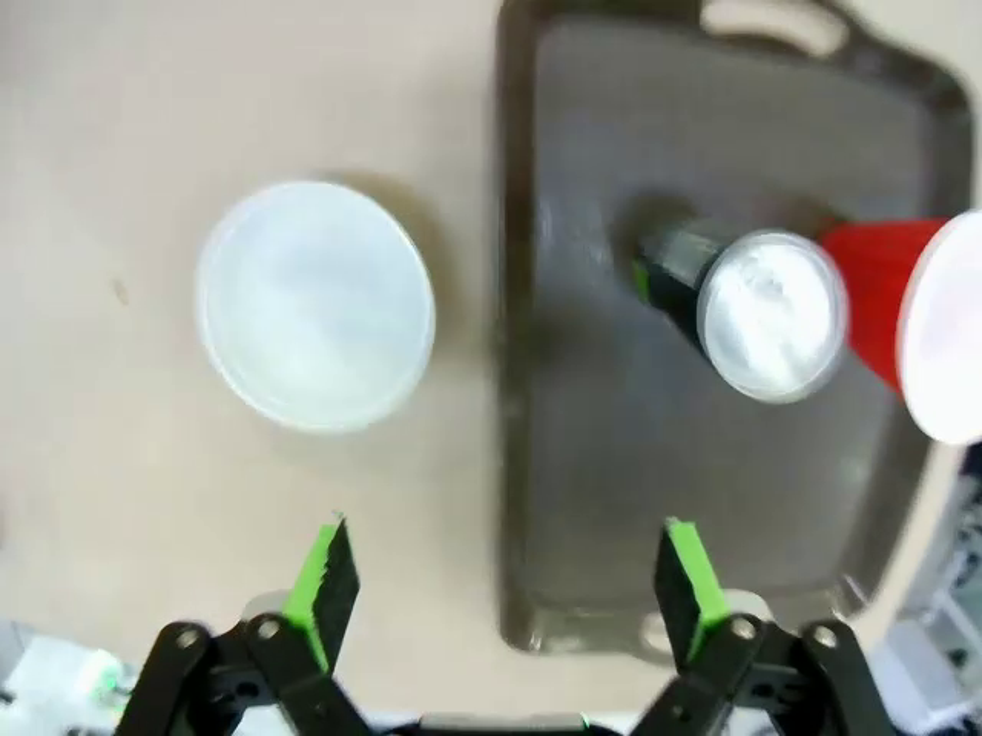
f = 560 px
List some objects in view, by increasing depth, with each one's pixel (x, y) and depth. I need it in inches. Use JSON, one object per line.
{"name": "black can", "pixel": [767, 308], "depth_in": 6.4}
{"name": "red plastic cup", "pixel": [913, 289], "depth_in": 6.5}
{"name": "white bowl", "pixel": [315, 305], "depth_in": 11.2}
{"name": "dark gray tray", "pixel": [614, 427], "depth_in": 12.0}

